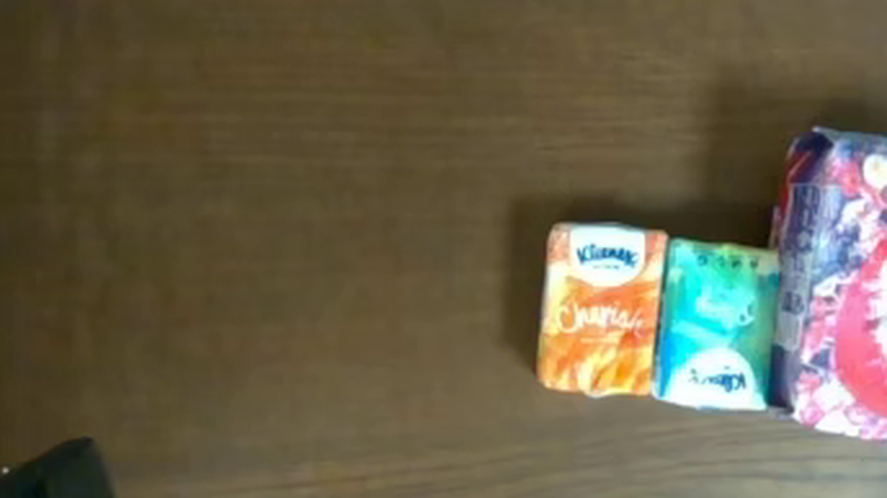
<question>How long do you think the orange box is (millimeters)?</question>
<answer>76 mm.</answer>
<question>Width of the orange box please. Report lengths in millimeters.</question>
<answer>52 mm.</answer>
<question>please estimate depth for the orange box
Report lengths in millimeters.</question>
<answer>381 mm.</answer>
